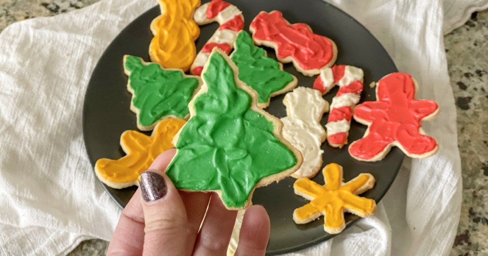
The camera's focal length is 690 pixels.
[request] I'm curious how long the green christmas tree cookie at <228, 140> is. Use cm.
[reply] I'd say 9.1 cm.
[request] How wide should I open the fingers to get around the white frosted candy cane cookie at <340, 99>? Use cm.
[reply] 3.5 cm wide.
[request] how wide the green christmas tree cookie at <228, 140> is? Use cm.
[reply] About 6.1 cm.
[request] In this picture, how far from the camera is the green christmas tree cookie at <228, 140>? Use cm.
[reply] Somewhere near 39.7 cm.
